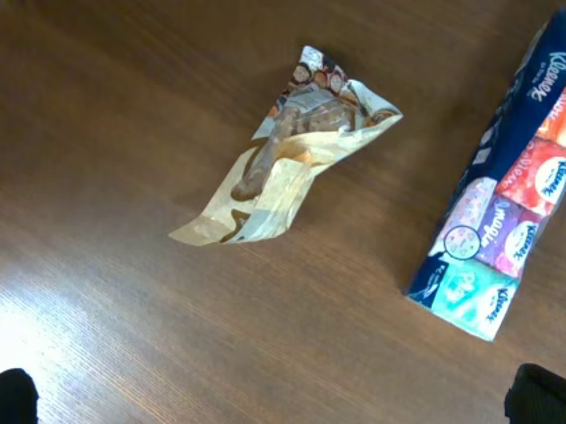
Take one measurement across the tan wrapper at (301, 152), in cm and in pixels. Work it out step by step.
Actual span: about 16.6 cm
Endpoints: (238, 241), (354, 80)
Apparent span = sqrt((354 - 238)^2 + (241 - 80)^2) = 198 px
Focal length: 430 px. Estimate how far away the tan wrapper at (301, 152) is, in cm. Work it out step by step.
Distance from the camera = focal length * actual span / apparent span = 430 * 16.6 / 198 = 36.1 cm
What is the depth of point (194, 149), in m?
0.427
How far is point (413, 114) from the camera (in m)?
0.405
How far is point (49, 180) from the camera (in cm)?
44.2
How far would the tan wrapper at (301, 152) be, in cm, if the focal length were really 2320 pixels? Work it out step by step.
Distance from the camera = focal length * actual span / apparent span = 2320 * 16.6 / 198 = 194.5 cm
